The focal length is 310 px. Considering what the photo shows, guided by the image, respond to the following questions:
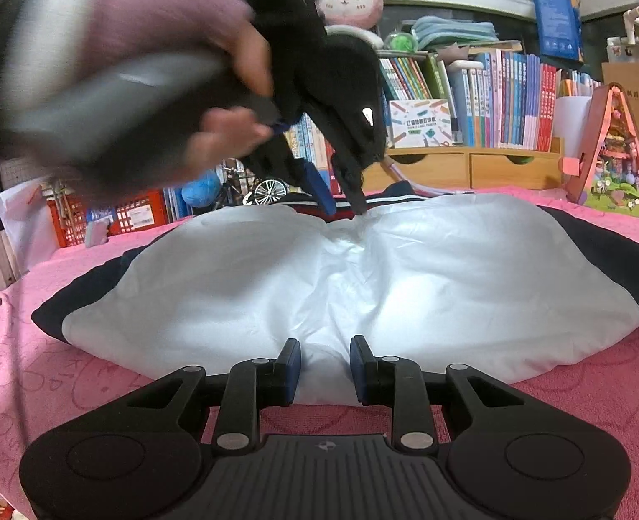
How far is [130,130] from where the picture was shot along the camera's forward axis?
0.07 meters

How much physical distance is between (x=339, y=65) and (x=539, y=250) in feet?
0.52

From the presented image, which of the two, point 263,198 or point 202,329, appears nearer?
point 202,329

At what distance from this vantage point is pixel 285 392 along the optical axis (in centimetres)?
8.9

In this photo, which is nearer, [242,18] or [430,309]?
[242,18]

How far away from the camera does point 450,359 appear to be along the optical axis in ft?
0.41

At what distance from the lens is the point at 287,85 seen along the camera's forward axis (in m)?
0.13

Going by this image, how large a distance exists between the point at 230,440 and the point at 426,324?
117 millimetres

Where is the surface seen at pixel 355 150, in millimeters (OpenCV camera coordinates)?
(19, -59, 161)

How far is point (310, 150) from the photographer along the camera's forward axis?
58.1cm

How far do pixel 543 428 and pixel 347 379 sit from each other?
89 mm

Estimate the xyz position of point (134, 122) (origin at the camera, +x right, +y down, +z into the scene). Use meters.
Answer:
(-0.050, -0.038, 0.068)

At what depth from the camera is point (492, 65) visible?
47.0cm

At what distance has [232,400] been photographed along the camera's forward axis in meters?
0.07

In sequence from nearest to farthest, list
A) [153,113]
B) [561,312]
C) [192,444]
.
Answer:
[192,444], [153,113], [561,312]

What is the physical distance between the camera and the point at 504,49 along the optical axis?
47.3cm

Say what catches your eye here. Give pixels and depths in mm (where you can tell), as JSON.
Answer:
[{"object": "pink cover", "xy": [43, 343]}, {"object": "red crate", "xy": [155, 204], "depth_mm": 565}, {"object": "toy bicycle", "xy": [257, 192], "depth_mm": 575}, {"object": "striped band", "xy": [386, 199]}, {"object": "pink plush toy", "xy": [349, 3]}, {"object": "white garment", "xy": [319, 275], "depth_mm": 195}]

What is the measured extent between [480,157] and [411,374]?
22.20 inches
